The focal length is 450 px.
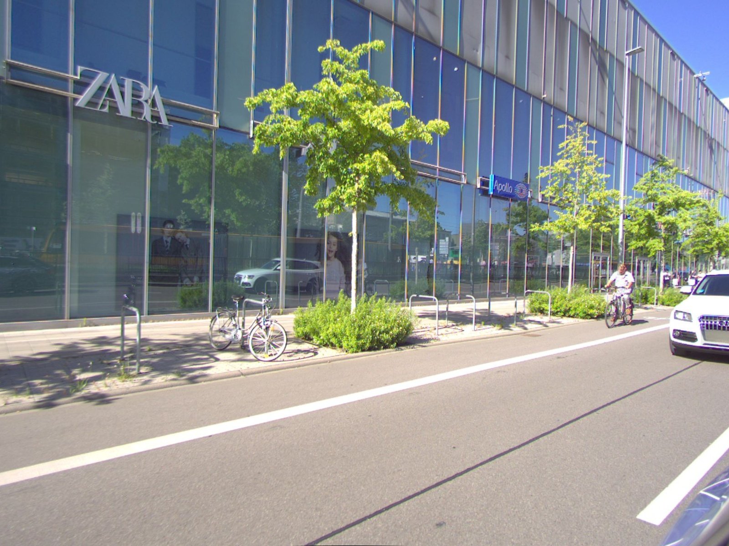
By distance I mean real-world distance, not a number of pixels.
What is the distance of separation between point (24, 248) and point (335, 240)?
850 cm

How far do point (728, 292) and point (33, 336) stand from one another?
12.7 metres

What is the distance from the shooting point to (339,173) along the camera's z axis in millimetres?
9314

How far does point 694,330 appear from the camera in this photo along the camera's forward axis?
7998 mm

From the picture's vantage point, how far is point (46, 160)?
8726 mm

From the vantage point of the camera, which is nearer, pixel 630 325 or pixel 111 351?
pixel 111 351

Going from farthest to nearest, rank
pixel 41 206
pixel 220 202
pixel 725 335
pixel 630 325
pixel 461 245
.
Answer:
pixel 461 245
pixel 220 202
pixel 630 325
pixel 41 206
pixel 725 335

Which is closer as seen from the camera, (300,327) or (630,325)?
(300,327)

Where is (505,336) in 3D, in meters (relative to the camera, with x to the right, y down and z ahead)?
(3.32, 1.42, 10.73)

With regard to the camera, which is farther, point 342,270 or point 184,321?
point 342,270

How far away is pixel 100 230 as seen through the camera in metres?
10.4

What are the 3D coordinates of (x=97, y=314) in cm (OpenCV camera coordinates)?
(-559, 84, 934)

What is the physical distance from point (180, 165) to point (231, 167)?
1384 millimetres

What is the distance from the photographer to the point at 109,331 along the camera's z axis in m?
8.70

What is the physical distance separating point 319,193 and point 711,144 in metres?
45.4

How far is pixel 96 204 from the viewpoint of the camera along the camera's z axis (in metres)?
10.3

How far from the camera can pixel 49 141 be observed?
8779 mm

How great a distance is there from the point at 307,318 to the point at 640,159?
29.3 metres

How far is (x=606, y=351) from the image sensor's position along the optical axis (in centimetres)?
872

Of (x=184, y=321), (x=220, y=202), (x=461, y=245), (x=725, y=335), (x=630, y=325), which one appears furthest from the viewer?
(x=461, y=245)

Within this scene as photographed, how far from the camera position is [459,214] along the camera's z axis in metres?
17.6

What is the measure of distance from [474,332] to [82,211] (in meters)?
9.43

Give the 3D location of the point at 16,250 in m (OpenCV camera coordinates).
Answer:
(-6.60, -0.42, 8.39)
